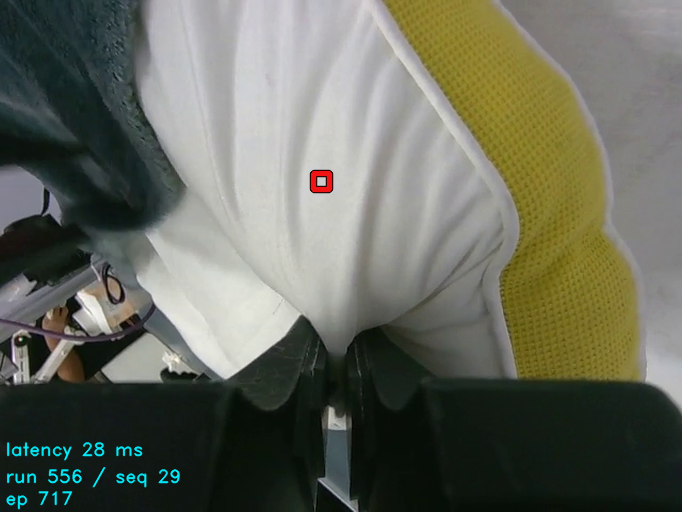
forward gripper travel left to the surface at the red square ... 1.0 centimetres
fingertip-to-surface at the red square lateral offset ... Left 0.3 centimetres
